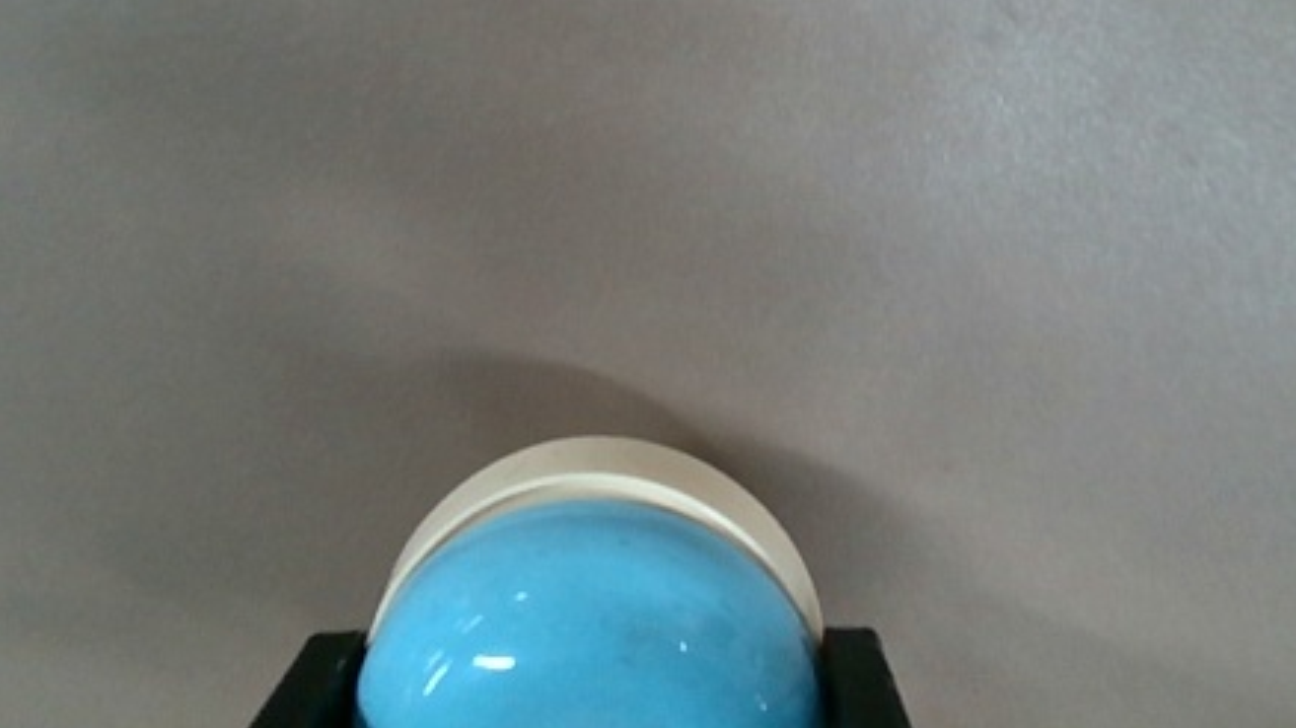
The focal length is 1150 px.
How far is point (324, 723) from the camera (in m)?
0.134
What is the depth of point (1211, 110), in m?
0.172
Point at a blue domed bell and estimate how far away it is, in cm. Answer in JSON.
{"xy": [590, 717], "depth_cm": 11.8}
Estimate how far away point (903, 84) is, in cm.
17.3
